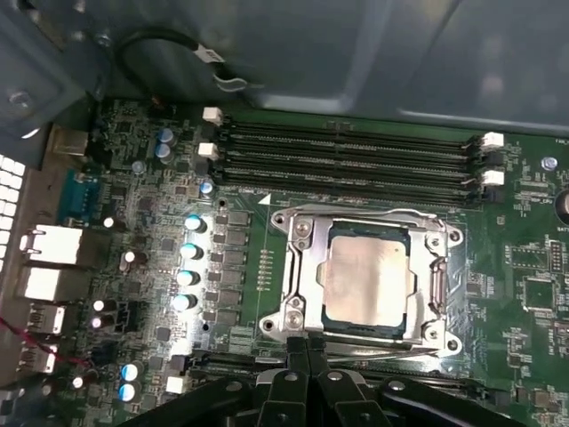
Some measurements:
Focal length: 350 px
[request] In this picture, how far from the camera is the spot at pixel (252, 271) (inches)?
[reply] Close to 7.3 in.
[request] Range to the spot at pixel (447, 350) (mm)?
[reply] I'd say 177 mm.
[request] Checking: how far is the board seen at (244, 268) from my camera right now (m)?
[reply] Somewhere near 0.187 m.
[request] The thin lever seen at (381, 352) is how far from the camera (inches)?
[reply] Somewhere near 7.0 in.
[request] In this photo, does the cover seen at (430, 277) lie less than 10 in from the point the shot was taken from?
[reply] yes
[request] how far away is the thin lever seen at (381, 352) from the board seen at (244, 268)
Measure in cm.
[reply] The distance is about 8.2 cm.
